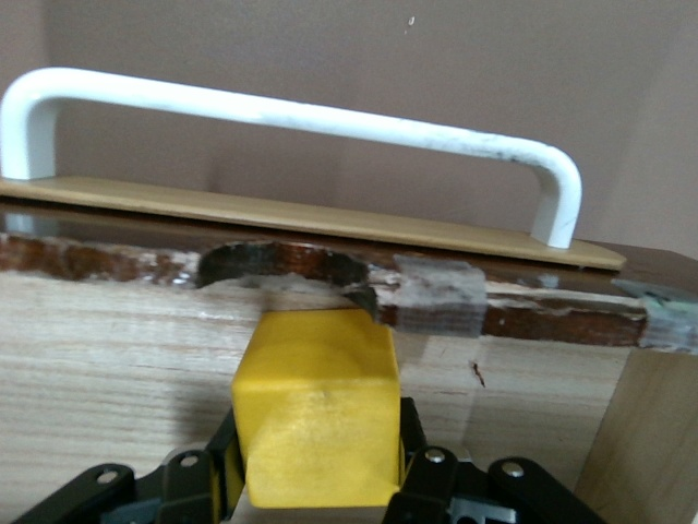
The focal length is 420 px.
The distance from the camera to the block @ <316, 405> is 11.7 cm.
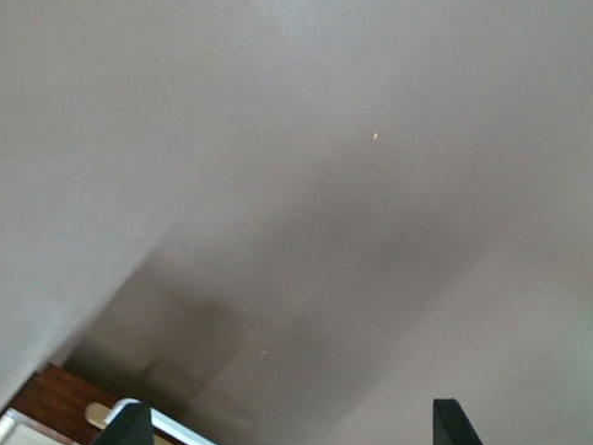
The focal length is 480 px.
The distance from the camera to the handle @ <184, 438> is 48.5 cm.
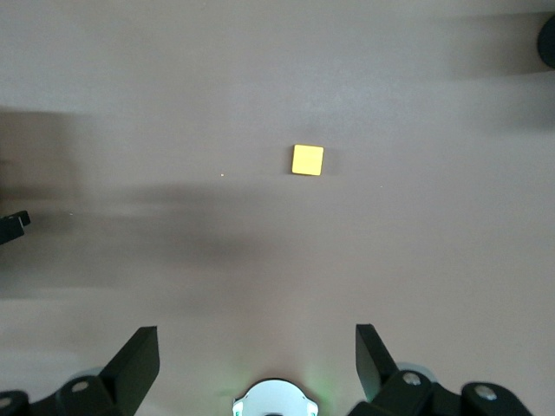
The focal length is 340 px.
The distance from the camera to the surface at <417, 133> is 61.2 cm.
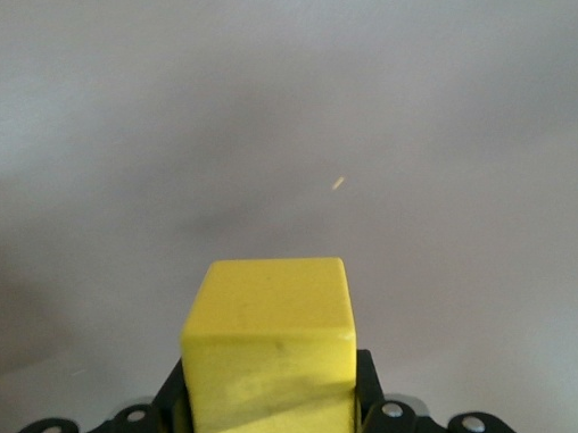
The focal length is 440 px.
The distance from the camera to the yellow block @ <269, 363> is 12.1 cm.
